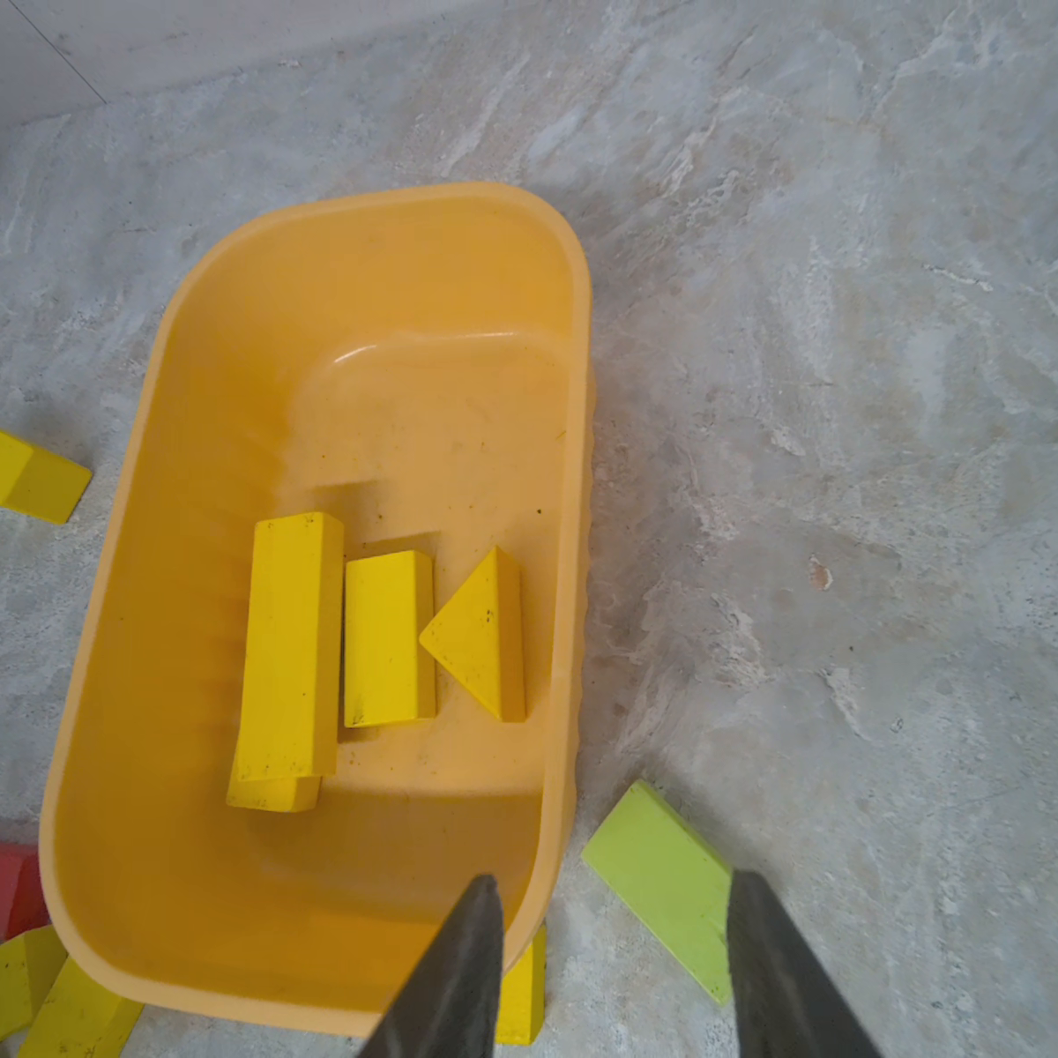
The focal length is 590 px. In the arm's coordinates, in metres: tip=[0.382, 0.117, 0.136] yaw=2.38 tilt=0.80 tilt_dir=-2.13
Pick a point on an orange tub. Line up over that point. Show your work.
Orange tub: at (372, 380)
Spot straight below the gripper: (685, 830)
Offset right in the image ≈ -0.138 m
Offset up in the image ≈ 0.175 m
Image right, in the arm's axes = (cos(yaw), sin(yaw)) = (cos(2.38), sin(2.38)) = (-0.724, 0.690)
Image up, in the arm's axes = (-sin(yaw), cos(yaw)) = (-0.690, -0.724)
Move = offset right × image right + offset up × image up = -0.138 × (-0.724, 0.690) + 0.175 × (-0.690, -0.724) = (-0.021, -0.222) m
Goal = tip + move = (0.382, 0.117) + (-0.021, -0.222) = (0.361, -0.105) m
Distance to move = √((-0.021)² + (-0.222)²) = 0.223 m
Lined up before the move (within 0.02 m)? 0.223 ≥ 0.02, so no
